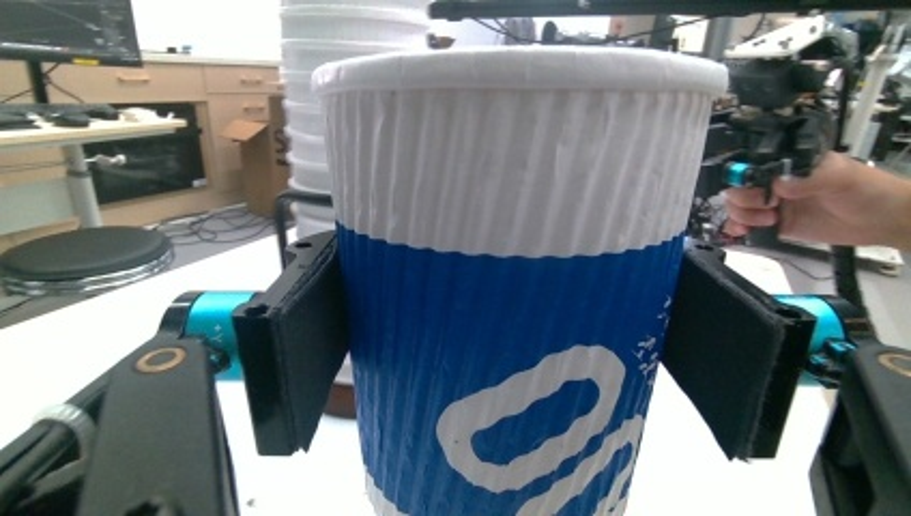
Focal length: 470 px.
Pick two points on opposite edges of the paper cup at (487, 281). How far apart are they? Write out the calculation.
Physical size: about 5.6 cm
Endpoints: (344, 281), (675, 281)
Size in pixels = 675 - 344 = 331 px
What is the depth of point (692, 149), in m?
0.066
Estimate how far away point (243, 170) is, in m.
2.597
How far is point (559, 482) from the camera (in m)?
0.075
